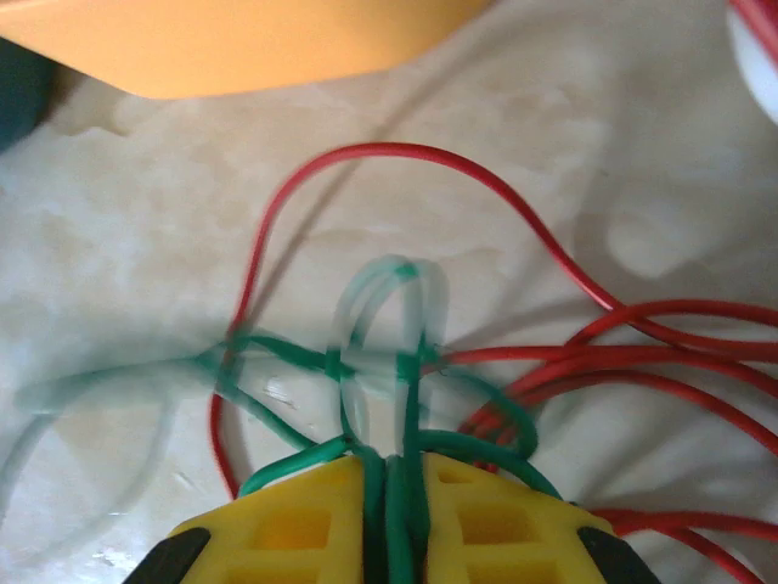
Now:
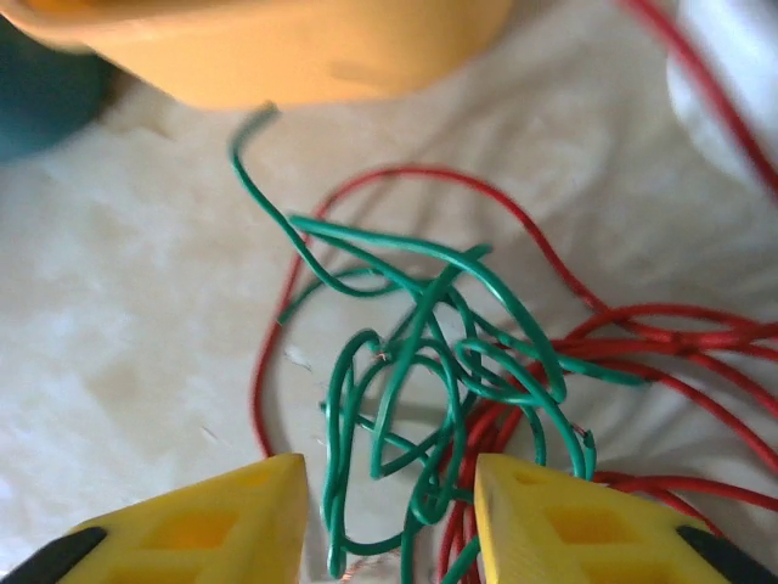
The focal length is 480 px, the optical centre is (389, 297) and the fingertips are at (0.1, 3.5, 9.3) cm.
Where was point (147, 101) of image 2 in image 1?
[98, 95]
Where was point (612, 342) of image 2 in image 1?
[622, 350]
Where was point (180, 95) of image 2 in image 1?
[130, 87]
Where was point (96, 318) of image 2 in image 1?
[56, 345]
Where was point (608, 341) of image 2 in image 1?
[617, 349]
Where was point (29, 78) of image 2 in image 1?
out of view
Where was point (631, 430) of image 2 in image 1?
[645, 457]
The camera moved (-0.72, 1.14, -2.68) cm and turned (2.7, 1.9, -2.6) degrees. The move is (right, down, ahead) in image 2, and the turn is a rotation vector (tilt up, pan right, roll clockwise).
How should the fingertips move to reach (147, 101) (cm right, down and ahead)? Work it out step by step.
Same point in image 1: (98, 95)
Lens distortion: small
Without the rotation = (98, 95) rotated by (-2.7, -1.9, 2.6) degrees = (91, 104)
Parallax in x = 91 - 147 = -56 px
Pixels from centre = 91 - 389 = -298 px
Depth = (focal length * move right - pixels from centre * move ahead) / parallax = (480 * (-0.72) - (-298) * (-2.68)) / (-56) = (-345.6 - 798.64) / (-56) = -1144.24 / (-56) = 20.4 cm
Right of the camera = (x - centre x) * depth / focal length = (147 - 389) * 20.4 / 480 = -10.3 cm
Down from the camera = (y - centre y) * depth / focal length = (101 - 297) * 20.4 / 480 = -8.3 cm
Offset = (right, down, depth) - fingertips = (-10.3, -8.3, 20.4) - (0.1, 3.5, 9.3) = (-10.4, -11.8, 11.1) cm
Would the fingertips close on that exact spot? no
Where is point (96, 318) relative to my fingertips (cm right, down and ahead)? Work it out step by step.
Same point in image 1: (56, 345)
Lens distortion: small
Without the rotation = (56, 345) rotated by (-2.7, -1.9, 2.6) degrees = (28, 353)
Parallax in x = 28 - 96 = -68 px
Pixels from centre = 28 - 389 = -361 px
Depth = (focal length * move right - pixels from centre * move ahead) / parallax = (480 * (-0.72) - (-361) * (-2.68)) / (-68) = (-345.6 - 967.48) / (-68) = -1313.08 / (-68) = 19.3 cm
Right of the camera = (x - centre x) * depth / focal length = (96 - 389) * 19.3 / 480 = -11.8 cm
Down from the camera = (y - centre y) * depth / focal length = (318 - 297) * 19.3 / 480 = 0.8 cm
Offset = (right, down, depth) - fingertips = (-11.8, 0.8, 19.3) - (0.1, 3.5, 9.3) = (-11.9, -2.7, 10.0) cm
Would the fingertips close on that exact spot? no
